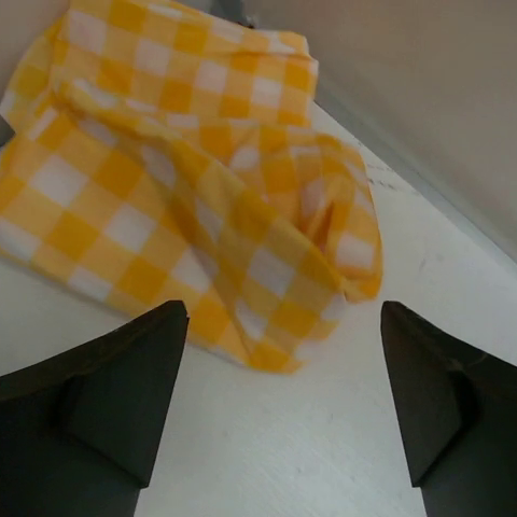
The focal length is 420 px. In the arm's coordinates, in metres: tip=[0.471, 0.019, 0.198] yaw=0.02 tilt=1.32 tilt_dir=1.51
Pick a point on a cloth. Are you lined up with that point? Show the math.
Cloth: pixel (173, 172)
Spot straight below the gripper: (225, 382)
Offset right in the image ≈ -0.050 m
Offset up in the image ≈ 0.108 m
Image right, in the arm's axes = (cos(yaw), sin(yaw)) = (cos(0.02), sin(0.02)) = (1.000, 0.020)
Image up, in the arm's axes = (-sin(yaw), cos(yaw)) = (-0.020, 1.000)
Move = offset right × image right + offset up × image up = -0.050 × (1.000, 0.020) + 0.108 × (-0.020, 1.000) = (-0.052, 0.107) m
Goal = tip + move = (0.471, 0.019) + (-0.052, 0.107) = (0.419, 0.126) m
Length of the move = √((-0.052)² + 0.107²) = 0.119 m
Lined up (within 0.02 m)? 0.119 ≥ 0.02, so no
